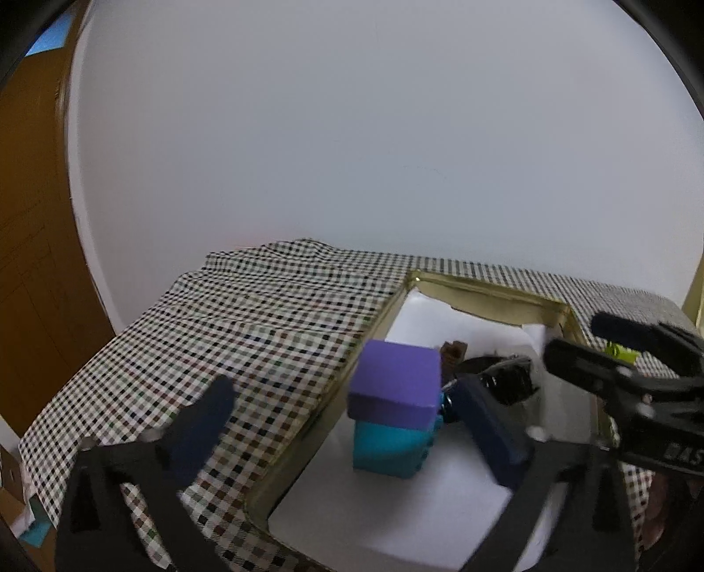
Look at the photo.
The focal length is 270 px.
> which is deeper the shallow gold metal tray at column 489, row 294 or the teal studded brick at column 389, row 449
The shallow gold metal tray
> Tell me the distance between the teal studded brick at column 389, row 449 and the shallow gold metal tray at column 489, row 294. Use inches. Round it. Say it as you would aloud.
Eight inches
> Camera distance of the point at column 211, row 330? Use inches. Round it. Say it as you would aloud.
Eleven inches
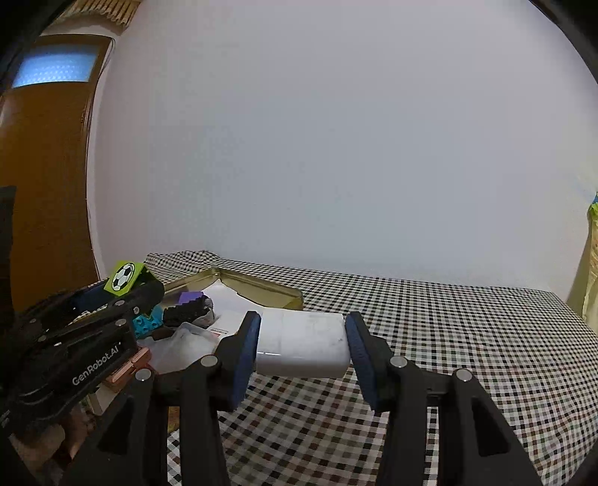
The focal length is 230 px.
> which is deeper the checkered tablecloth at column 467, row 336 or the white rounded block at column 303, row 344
The checkered tablecloth
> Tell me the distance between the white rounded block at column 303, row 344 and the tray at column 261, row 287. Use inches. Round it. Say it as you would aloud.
Ten inches
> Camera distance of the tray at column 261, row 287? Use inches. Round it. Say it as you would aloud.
Fourteen inches
